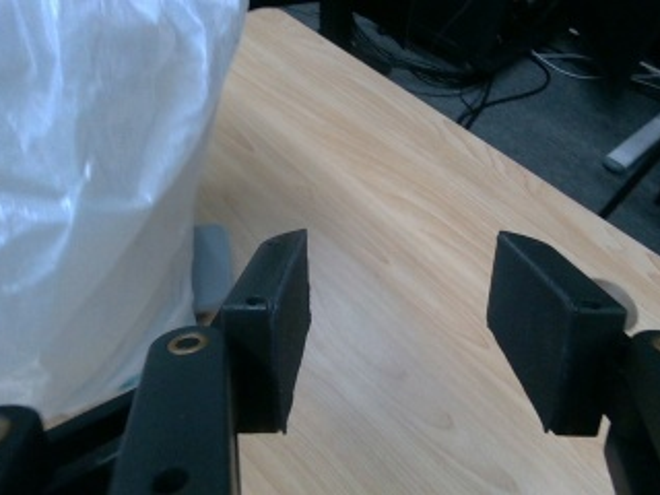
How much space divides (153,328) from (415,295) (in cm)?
18.5

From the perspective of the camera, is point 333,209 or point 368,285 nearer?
point 368,285

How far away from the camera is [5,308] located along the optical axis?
12.1cm

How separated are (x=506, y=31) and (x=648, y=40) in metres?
0.473

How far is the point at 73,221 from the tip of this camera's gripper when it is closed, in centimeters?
8.1

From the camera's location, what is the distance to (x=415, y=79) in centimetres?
159.9

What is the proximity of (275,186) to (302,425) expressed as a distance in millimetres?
211

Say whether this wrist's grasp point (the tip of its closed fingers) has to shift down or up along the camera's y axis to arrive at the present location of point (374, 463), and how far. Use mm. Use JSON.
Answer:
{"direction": "down", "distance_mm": 122}

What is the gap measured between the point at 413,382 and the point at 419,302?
6.4 centimetres

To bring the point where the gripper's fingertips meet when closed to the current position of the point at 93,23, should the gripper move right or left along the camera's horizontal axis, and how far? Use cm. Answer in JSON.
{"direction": "left", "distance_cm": 7.1}

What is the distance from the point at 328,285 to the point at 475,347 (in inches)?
4.56

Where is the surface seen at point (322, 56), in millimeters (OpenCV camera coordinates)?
(-8, -234, 548)

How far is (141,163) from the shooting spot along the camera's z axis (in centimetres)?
13.0

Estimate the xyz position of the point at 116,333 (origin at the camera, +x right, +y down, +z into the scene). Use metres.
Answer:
(-0.095, 0.038, 0.206)

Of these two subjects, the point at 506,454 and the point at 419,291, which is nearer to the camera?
the point at 506,454

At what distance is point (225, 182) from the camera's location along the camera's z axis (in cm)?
40.5

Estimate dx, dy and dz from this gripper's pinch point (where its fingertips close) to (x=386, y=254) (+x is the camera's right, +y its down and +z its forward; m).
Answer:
(0.031, -0.001, 0.250)

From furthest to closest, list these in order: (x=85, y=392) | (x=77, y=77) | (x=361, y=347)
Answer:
(x=361, y=347) → (x=85, y=392) → (x=77, y=77)

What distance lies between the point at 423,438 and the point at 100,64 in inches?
10.11

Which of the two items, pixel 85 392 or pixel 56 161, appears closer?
pixel 56 161

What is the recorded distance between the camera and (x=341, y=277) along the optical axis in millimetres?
347

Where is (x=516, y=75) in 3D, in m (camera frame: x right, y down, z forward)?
(0.712, -0.657, 1.662)

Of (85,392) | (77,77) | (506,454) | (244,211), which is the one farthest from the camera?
(244,211)

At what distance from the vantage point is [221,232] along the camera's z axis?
334 millimetres

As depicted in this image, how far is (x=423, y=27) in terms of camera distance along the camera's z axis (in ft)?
4.751

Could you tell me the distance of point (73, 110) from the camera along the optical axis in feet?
0.356

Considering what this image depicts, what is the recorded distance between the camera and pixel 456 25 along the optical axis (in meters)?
1.403
